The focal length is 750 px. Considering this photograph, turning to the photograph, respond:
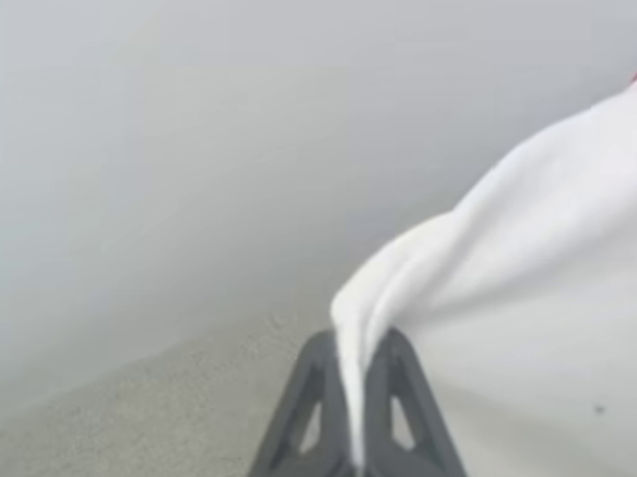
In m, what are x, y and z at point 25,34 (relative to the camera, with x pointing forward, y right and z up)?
(0.522, -0.191, 0.133)

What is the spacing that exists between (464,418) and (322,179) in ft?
1.805

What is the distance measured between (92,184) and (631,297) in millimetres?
515

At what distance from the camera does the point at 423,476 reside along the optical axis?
0.248 ft

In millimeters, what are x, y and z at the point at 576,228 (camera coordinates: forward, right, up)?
(120, 43, 2)

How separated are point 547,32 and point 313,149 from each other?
243mm

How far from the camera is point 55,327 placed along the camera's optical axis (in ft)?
2.083

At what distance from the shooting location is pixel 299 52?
0.599 metres

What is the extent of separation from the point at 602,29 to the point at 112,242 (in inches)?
19.10

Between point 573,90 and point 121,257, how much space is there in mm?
449

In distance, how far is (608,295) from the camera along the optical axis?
126mm

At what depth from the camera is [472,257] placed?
116 millimetres

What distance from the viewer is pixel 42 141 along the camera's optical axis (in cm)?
55.8

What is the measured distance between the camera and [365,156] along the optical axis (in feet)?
2.199

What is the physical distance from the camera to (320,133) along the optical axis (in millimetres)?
642

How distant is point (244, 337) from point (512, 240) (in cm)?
38.2

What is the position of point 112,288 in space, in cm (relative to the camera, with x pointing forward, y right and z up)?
(63.8, -16.9, -4.2)

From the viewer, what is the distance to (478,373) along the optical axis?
0.118 meters
